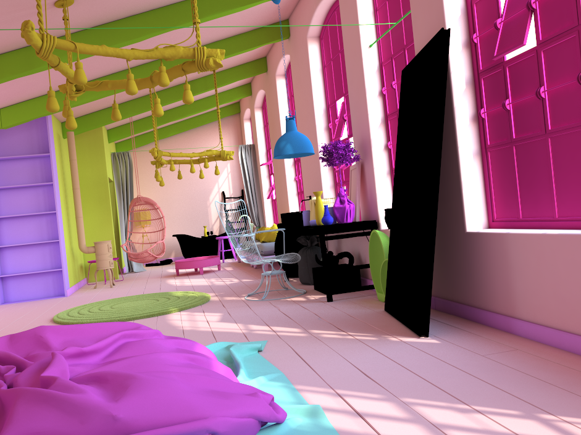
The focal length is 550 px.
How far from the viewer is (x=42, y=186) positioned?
898 cm

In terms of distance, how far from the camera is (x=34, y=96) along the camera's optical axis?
7.96m

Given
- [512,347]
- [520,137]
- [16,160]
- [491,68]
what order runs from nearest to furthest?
[512,347] → [520,137] → [491,68] → [16,160]

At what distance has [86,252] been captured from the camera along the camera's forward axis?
963 centimetres

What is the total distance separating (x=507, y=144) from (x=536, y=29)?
81 centimetres

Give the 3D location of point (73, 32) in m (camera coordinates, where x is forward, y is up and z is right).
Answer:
(6.22, 2.12, -2.49)

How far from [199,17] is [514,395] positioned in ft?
18.1

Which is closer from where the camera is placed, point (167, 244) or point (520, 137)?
point (520, 137)

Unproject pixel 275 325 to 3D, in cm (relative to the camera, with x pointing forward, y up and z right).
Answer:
(492, -97, -13)

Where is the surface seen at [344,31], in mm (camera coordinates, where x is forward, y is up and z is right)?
(6450, 2186, 638)

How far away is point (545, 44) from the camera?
3546 millimetres

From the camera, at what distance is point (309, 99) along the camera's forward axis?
818 centimetres

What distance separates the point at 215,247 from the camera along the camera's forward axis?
13.5 metres

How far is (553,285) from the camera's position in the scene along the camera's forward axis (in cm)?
339

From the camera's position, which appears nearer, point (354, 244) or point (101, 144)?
point (354, 244)

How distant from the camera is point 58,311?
7197 millimetres

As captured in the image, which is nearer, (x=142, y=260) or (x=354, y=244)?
(x=354, y=244)

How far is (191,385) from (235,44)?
7.25 m

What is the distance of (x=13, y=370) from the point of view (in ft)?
8.24

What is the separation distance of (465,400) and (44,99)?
7.49 meters

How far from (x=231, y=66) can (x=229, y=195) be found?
4905mm

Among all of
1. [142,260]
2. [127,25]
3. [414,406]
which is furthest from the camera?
[142,260]

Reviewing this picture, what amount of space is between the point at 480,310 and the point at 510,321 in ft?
1.25
